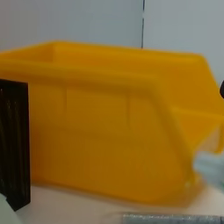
pixel (144, 131) observed depth (inches):
18.0
farther from camera (pixel (119, 222) vs pixel (184, 33)):
pixel (184, 33)
3D distance between pixel (62, 204) and pixel (32, 104) (inches):
3.9
farther from camera (pixel (11, 47) vs pixel (32, 104)):
pixel (11, 47)
measured depth of pixel (53, 72) (inches):
18.8
